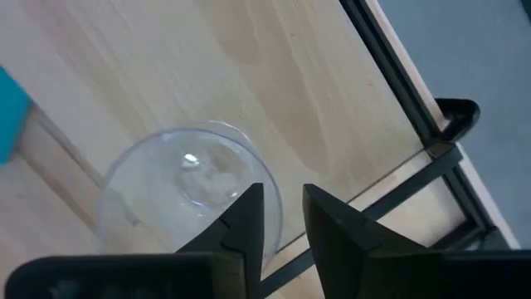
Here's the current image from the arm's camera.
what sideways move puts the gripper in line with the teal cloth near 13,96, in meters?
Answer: left: 0.282 m
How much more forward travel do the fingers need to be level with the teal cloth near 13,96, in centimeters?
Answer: 19.5 cm
